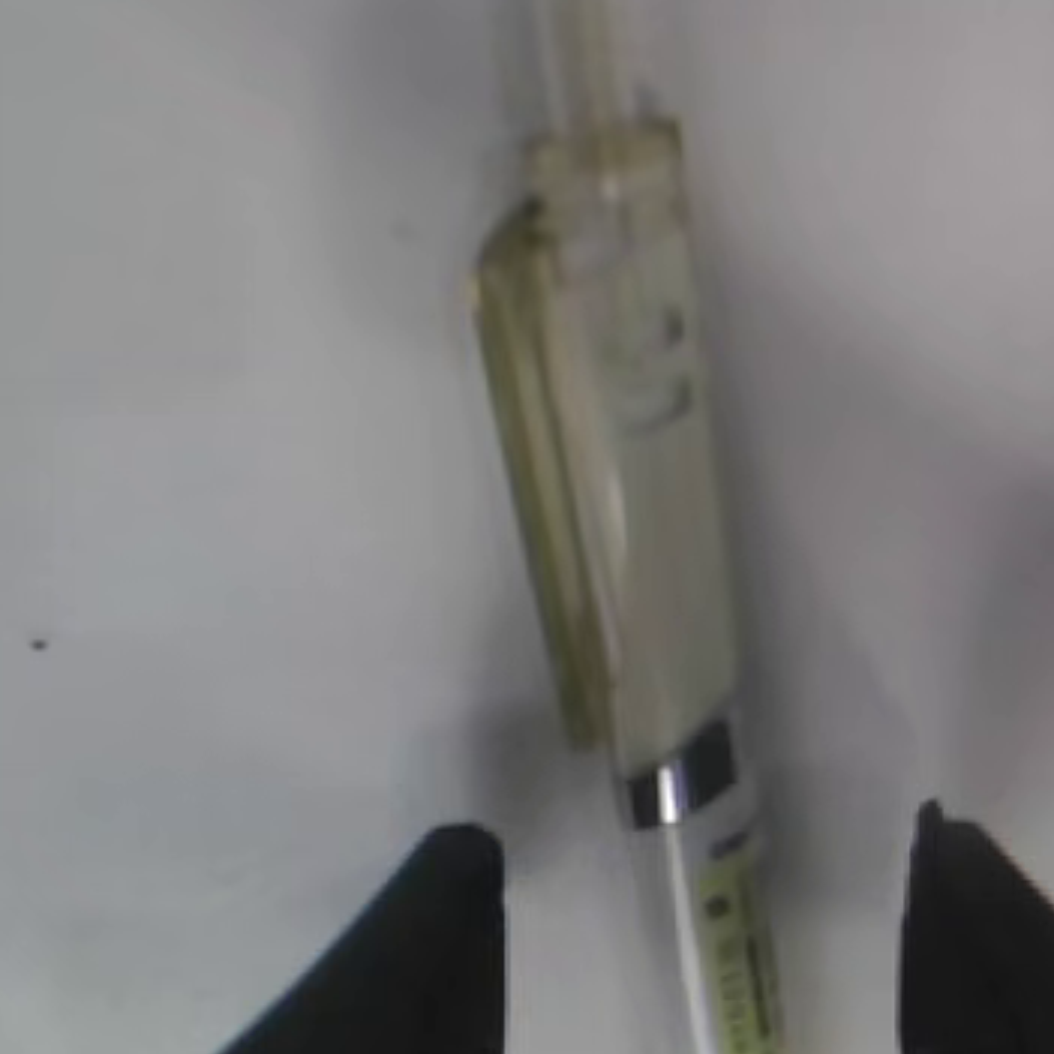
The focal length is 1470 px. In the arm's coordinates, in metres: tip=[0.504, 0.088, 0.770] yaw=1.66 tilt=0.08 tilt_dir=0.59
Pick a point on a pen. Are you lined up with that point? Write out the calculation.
Pen: at (671, 776)
Where the gripper would land: (705, 931)
Gap right in the picture ≈ -0.003 m
Gap up in the picture ≈ 0.015 m
Picture right, in the arm's axes = (cos(yaw), sin(yaw)) = (cos(1.66), sin(1.66)) = (-0.089, 0.996)
Picture up, in the arm's axes = (-sin(yaw), cos(yaw)) = (-0.996, -0.089)
Move = gap right · picture right + gap up · picture up = -0.003 · (-0.089, 0.996) + 0.015 · (-0.996, -0.089) = (-0.015, -0.004) m
Target = tip + move = (0.504, 0.088) + (-0.015, -0.004) = (0.489, 0.084) m
Distance to move = √((-0.015)² + (-0.004)²) = 0.016 m
Lined up (within 0.02 m)? 0.016 < 0.02, so yes
